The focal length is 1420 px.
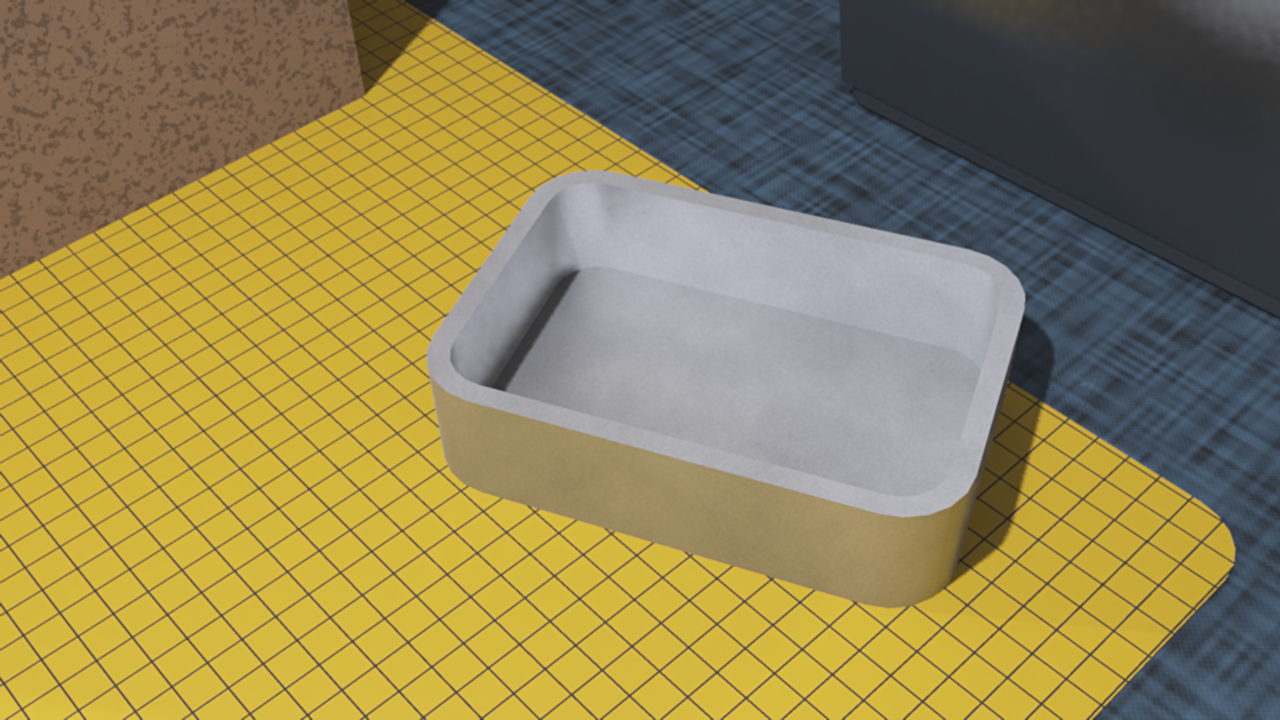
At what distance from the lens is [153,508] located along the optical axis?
0.360 m

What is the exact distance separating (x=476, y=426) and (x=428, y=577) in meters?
0.038

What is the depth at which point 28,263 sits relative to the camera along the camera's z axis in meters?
0.428

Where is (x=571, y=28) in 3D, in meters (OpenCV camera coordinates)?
(-0.025, -0.121, 0.517)

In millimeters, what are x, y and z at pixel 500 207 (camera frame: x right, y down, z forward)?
(-44, -48, 443)

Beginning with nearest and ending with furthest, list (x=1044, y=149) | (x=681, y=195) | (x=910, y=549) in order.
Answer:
(x=910, y=549) → (x=681, y=195) → (x=1044, y=149)

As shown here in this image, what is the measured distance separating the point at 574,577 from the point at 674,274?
0.105m

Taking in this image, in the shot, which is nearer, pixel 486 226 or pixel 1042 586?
pixel 1042 586

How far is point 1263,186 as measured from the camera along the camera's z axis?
37.2 centimetres

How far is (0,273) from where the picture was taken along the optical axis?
0.423 metres

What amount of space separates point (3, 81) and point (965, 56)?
276 mm

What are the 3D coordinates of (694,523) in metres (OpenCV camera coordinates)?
(0.013, 0.039, 0.337)

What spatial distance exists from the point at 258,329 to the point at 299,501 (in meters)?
0.068

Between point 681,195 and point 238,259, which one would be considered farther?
point 238,259

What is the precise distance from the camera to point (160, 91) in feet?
1.411

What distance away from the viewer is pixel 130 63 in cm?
41.8

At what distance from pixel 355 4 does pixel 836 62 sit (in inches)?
7.14

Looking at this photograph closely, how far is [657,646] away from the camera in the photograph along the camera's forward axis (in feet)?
1.072

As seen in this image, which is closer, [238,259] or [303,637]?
[303,637]

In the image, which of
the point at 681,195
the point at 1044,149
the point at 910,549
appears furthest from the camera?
the point at 1044,149

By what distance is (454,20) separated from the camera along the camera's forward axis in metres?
0.523

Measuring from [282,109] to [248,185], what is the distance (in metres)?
0.030

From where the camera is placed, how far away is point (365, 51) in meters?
0.508
